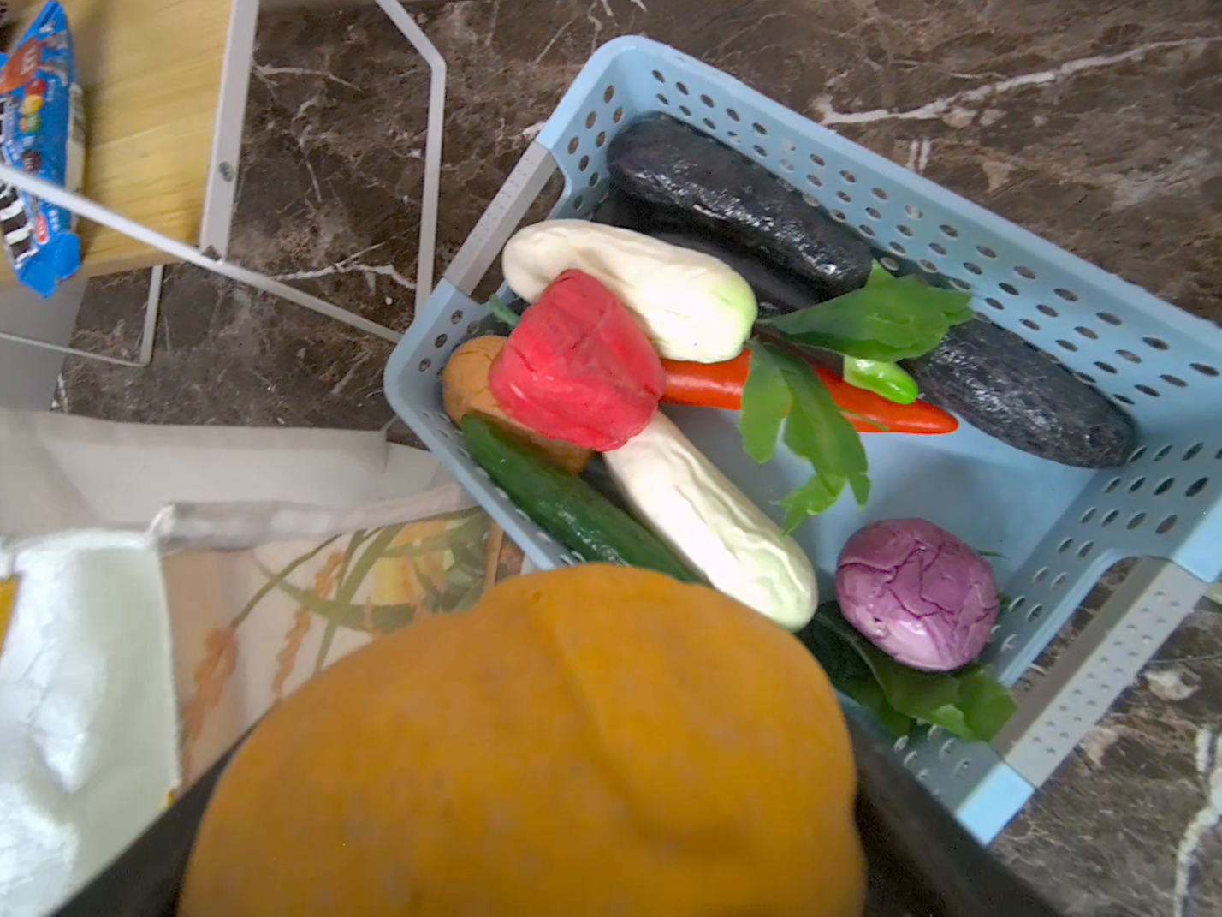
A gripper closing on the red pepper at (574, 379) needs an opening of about 6.9 cm.
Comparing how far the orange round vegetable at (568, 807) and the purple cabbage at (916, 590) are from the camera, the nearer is the orange round vegetable.
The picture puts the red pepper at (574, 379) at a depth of 23.5 cm.
